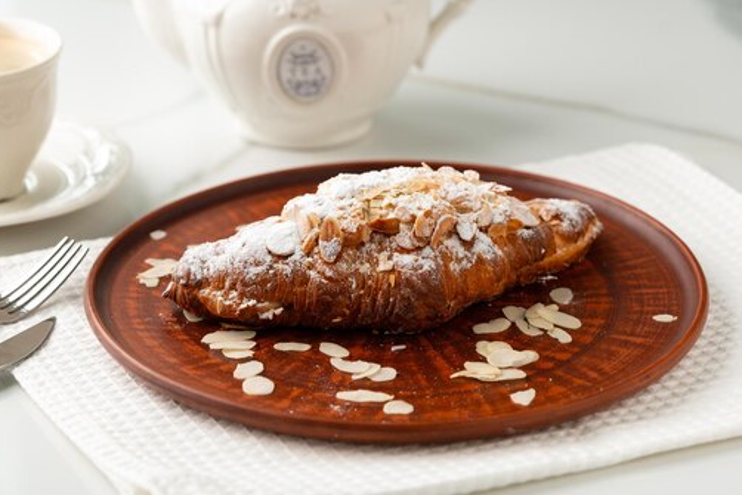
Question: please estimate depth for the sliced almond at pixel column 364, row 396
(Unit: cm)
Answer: 83.9 centimetres.

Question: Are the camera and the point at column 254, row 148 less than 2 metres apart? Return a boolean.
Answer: True

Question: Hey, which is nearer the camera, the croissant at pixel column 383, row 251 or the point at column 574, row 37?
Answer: The croissant at pixel column 383, row 251.

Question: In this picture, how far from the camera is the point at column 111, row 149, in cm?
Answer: 111.0 centimetres.

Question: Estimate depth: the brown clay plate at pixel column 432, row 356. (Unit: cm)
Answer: 87.2 centimetres.

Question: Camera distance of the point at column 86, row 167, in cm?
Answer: 109.7 centimetres.

